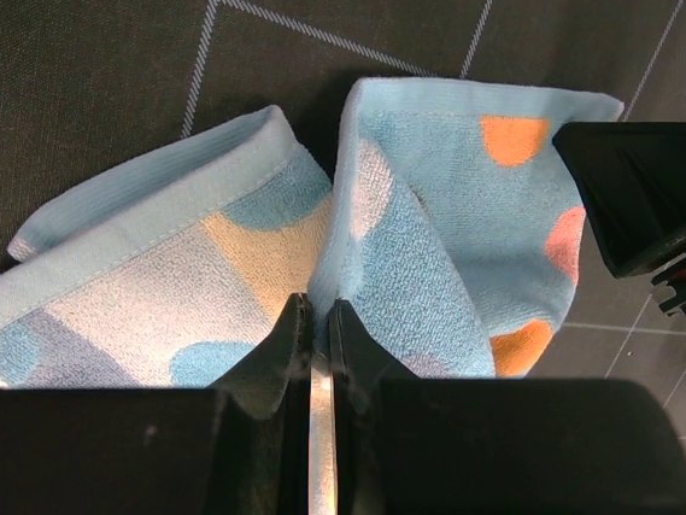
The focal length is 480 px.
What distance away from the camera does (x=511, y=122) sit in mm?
205

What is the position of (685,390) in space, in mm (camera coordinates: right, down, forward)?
(297, 115, 415)

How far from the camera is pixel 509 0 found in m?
0.193

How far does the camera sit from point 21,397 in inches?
1.30

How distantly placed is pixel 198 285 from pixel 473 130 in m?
0.127

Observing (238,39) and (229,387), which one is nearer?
(229,387)

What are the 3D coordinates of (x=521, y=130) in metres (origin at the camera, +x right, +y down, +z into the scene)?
(0.078, -0.056, 0.208)

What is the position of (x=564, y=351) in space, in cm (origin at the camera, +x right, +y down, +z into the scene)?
(14.6, 6.2, 31.5)

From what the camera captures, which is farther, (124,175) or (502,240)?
(502,240)

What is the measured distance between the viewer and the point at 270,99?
0.557 ft

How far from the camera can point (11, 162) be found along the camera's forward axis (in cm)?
14.4

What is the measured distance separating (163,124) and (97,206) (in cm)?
3.5

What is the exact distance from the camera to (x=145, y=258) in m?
0.154

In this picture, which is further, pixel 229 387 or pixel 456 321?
pixel 456 321

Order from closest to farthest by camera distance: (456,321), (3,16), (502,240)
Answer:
(3,16)
(456,321)
(502,240)

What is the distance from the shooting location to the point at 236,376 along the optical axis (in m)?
0.084

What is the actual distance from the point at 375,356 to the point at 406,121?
0.116 metres

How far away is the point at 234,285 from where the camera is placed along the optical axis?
17.1cm

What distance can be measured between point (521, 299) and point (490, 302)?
0.019 meters

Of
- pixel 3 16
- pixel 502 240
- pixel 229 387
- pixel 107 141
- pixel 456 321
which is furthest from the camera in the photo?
pixel 502 240

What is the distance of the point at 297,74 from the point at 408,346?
0.348 feet

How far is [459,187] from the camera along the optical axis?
207mm

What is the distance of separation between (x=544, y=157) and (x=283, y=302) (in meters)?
0.137
